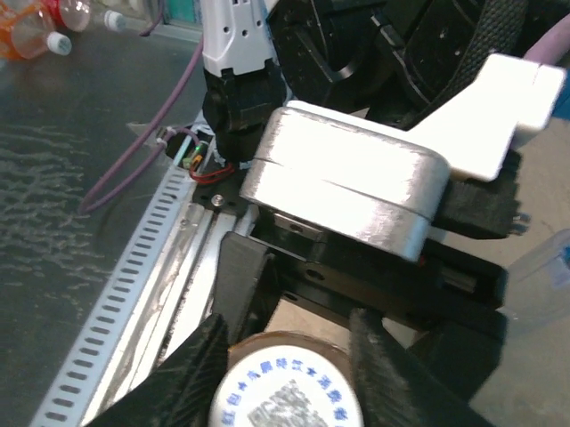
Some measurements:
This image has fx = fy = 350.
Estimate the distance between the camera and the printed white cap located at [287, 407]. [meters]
approximately 0.064 m
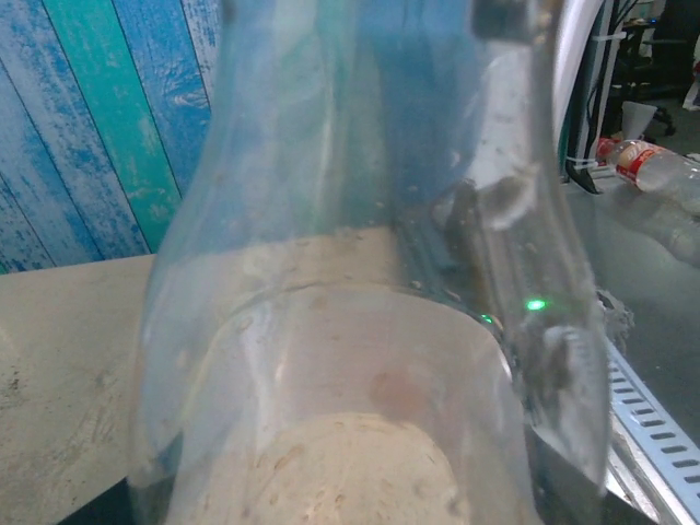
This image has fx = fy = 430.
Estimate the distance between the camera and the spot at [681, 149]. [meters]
approximately 2.483 m
